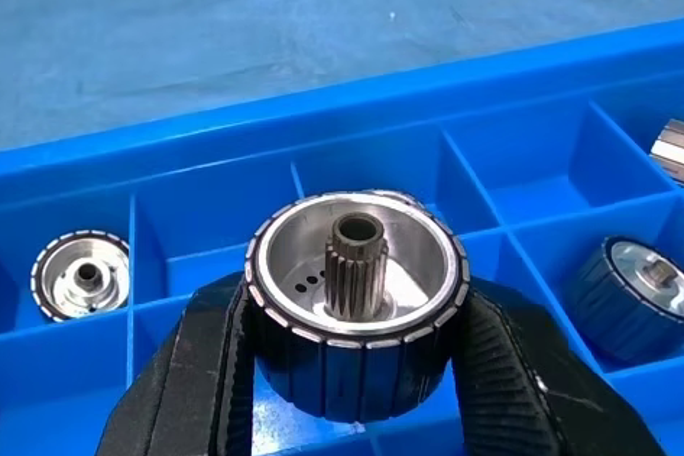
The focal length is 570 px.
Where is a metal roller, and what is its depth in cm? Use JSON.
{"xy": [359, 278], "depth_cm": 8.3}
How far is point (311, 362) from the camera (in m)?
0.083
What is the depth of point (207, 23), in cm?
35.9
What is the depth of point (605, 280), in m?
0.156
